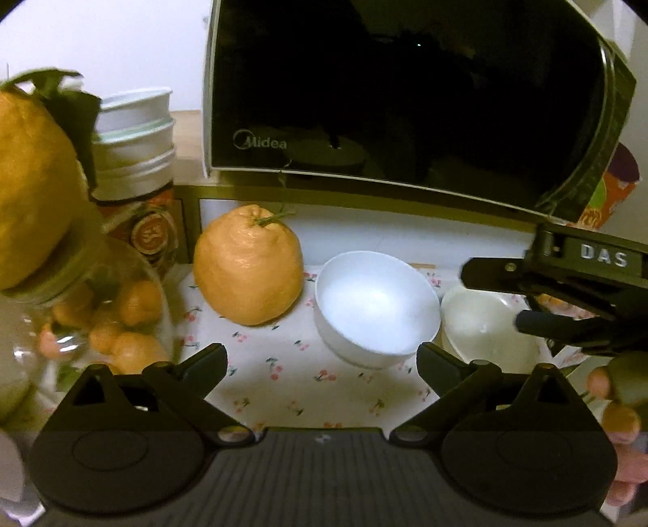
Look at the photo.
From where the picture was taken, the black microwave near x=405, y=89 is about 18.0 cm away.
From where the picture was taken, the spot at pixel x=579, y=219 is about 29.1 cm away.
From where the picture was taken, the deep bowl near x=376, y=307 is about 28.4 cm away.
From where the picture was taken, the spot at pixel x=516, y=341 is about 28.7 cm away.
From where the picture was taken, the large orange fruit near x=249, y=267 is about 21.2 cm away.
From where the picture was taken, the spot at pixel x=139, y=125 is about 16.5 cm away.
